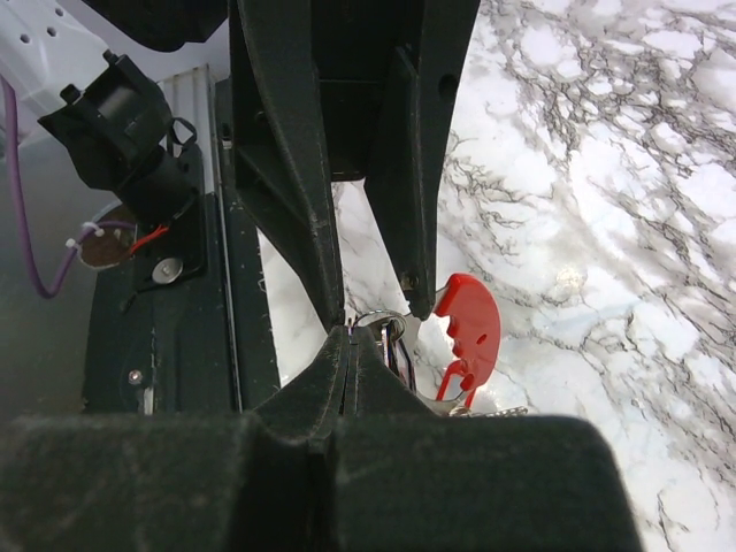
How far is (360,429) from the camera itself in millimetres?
34

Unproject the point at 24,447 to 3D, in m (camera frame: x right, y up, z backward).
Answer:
(-0.026, -0.013, -0.033)

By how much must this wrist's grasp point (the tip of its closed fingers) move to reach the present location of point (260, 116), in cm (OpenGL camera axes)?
(-3.4, 7.8, -1.2)

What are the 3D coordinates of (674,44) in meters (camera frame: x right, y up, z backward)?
(0.306, 0.236, -0.450)

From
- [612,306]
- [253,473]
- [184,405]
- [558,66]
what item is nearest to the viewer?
[253,473]

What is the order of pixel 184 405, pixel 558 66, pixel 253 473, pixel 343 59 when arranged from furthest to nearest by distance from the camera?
pixel 558 66, pixel 184 405, pixel 343 59, pixel 253 473

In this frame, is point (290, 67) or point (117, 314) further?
point (117, 314)

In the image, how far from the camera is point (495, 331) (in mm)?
201

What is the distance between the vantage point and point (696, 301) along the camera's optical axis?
297mm

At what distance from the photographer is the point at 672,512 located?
236 millimetres

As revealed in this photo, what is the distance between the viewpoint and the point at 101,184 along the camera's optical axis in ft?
1.264

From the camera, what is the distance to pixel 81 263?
450 millimetres

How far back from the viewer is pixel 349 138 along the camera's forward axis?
0.188m

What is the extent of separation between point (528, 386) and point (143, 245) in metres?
0.371

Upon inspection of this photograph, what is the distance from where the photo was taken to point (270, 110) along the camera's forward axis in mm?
135

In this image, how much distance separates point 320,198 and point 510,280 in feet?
0.751

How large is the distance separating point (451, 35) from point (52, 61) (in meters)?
0.312

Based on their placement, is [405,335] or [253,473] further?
[405,335]

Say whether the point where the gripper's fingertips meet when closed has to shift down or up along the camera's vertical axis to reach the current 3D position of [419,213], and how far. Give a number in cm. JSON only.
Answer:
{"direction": "up", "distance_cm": 4.2}

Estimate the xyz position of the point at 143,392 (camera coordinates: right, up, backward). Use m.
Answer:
(-0.176, -0.088, -0.347)

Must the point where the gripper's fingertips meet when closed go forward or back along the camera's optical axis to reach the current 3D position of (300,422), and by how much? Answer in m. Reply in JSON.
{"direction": "back", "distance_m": 0.074}

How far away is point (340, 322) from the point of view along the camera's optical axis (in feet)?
0.497

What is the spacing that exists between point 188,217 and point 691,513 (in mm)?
448

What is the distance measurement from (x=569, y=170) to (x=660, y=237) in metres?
0.094

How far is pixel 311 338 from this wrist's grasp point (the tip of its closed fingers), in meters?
0.203

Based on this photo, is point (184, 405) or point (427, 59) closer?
point (427, 59)

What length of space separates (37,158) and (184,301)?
15.16 inches
